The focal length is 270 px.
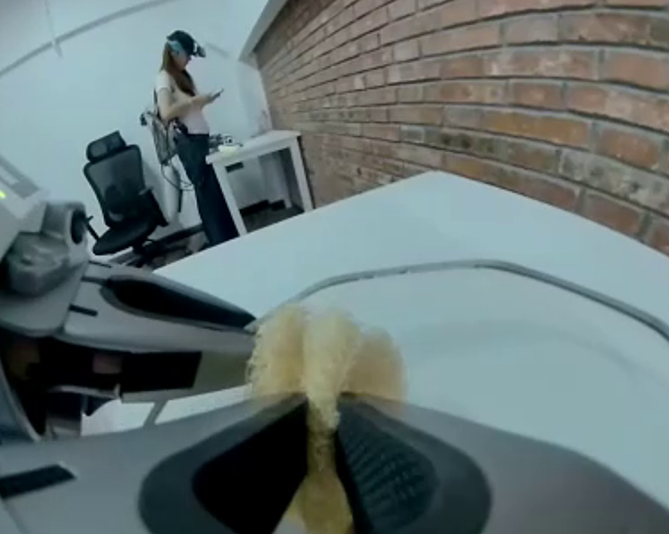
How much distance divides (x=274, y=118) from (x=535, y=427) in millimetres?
2334

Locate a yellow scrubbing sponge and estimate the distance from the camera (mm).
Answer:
[324, 356], 114 mm

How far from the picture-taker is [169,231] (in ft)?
7.50

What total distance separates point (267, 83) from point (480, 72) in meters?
1.88

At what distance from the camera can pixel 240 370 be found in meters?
0.12

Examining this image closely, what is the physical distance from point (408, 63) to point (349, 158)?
0.54 meters

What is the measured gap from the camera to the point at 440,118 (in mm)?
605

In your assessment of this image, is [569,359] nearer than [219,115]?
Yes

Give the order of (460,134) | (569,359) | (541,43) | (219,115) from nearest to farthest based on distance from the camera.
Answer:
(569,359) → (541,43) → (460,134) → (219,115)

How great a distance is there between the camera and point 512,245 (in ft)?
0.97

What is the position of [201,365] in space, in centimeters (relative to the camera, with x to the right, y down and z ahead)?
(-5.8, 4.3, 10.7)

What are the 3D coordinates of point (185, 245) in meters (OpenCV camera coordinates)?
(-1.376, -0.193, 2.300)

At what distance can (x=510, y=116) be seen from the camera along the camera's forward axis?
44.0 cm

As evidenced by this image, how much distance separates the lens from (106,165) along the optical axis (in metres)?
1.65

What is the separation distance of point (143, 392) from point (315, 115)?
4.688 ft

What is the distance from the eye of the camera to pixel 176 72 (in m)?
1.34

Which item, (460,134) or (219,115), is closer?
(460,134)

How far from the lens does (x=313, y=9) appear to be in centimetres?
85.0
